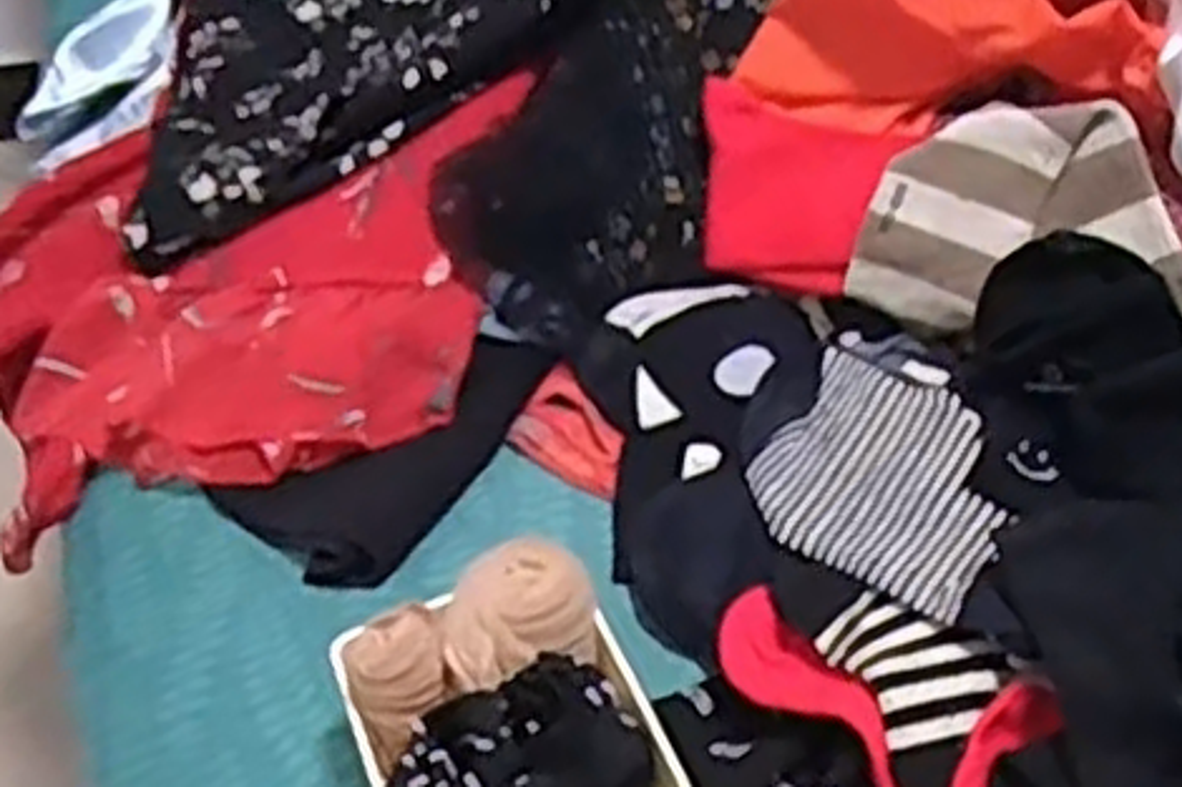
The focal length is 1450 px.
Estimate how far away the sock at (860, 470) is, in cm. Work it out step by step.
Edge pixels: (771, 436), (997, 548)
Physical span ≈ 9.9 cm
Span in the image = sqrt((997 - 771)^2 + (548 - 436)^2) = 252 px
Depth = focal length * physical span / span in the image = 1450 * 9.9 / 252 = 57.0 cm
